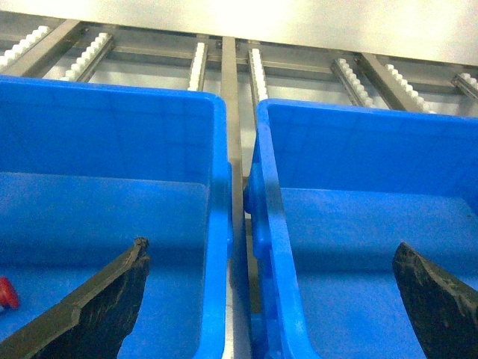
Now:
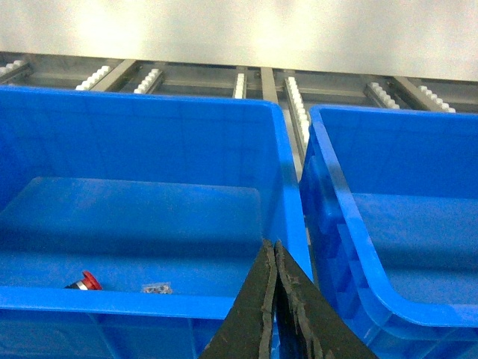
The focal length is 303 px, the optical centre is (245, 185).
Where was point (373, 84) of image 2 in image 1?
[340, 61]
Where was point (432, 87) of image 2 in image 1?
[399, 67]
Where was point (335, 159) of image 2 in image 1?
[275, 172]
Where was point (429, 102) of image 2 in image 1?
[393, 83]
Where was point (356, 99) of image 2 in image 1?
[323, 76]
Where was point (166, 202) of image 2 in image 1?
[103, 200]
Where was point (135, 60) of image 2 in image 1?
[79, 21]
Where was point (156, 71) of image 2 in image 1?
[104, 36]
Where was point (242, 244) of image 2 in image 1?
[183, 250]
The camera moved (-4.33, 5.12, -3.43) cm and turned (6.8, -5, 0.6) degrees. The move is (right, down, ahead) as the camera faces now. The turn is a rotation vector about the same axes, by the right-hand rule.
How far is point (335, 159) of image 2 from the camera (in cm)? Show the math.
Same point in image 1: (275, 172)
Lens distortion: small
Without the rotation = (275, 172) rotated by (-6.8, 5, -0.6) degrees = (302, 208)
Parallax in y = 208 - 159 = 49 px
Pixels from centre = 208 - 185 = 23 px
Depth = (focal length * move down - pixels from centre * move ahead) / parallax = (303 * 5.12 - 23 * (-3.43)) / 49 = (1551.36 - (-78.89)) / 49 = 1630.25 / 49 = 33.3 cm
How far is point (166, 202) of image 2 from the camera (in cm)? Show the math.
Same point in image 1: (103, 200)
Lens distortion: small
Without the rotation = (103, 200) rotated by (-6.8, 5, -0.6) degrees = (133, 237)
Parallax in y = 237 - 202 = 35 px
Pixels from centre = 237 - 185 = 52 px
Depth = (focal length * move down - pixels from centre * move ahead) / parallax = (303 * 5.12 - 52 * (-3.43)) / 35 = (1551.36 - (-178.36)) / 35 = 1729.72 / 35 = 49.4 cm
